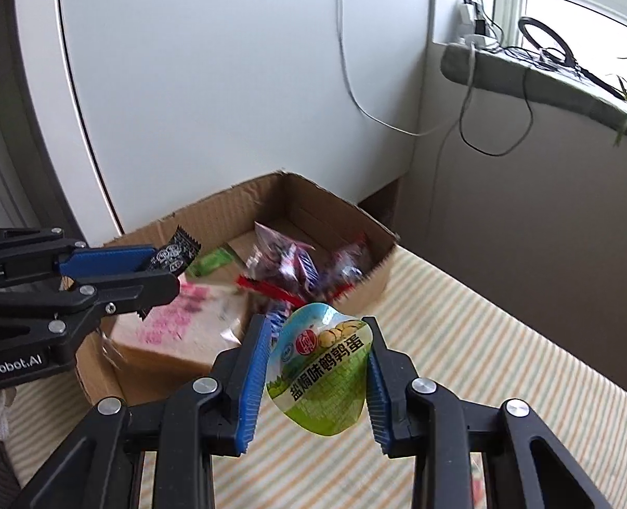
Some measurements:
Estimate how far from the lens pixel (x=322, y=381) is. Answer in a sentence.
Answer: Seen from the camera, pixel (x=322, y=381) lies at a depth of 0.095 metres.
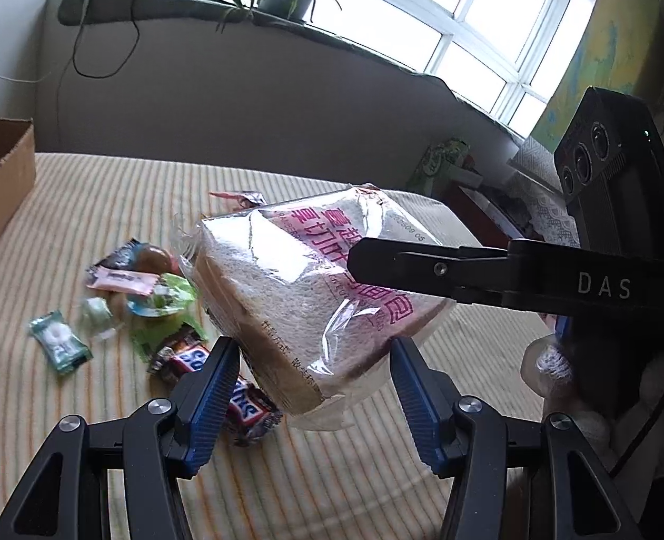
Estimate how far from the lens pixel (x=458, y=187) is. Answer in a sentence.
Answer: Seen from the camera, pixel (x=458, y=187) lies at a depth of 0.918 metres.
